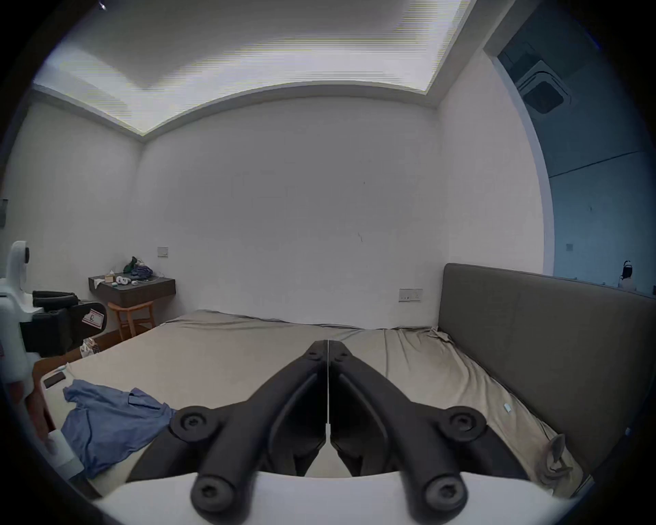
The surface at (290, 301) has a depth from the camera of 1.4 meters.
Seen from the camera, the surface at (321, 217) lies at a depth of 1.3 meters.
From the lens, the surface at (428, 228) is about 1.3 meters away.
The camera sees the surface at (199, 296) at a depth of 1.4 meters.
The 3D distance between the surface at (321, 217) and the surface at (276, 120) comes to 0.9 meters.
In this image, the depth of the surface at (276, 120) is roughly 1.3 meters.
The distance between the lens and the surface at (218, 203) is 1.4 meters.
